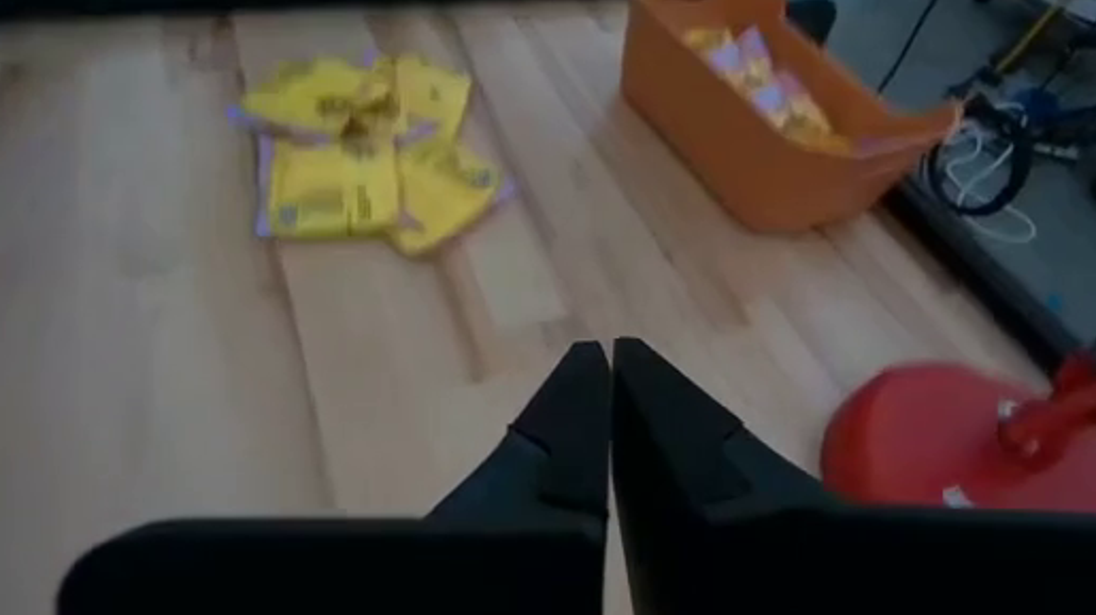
the yellow packet at pixel (454, 181) span across (cm): 4.9
camera depth of the bin (cm): 39.1
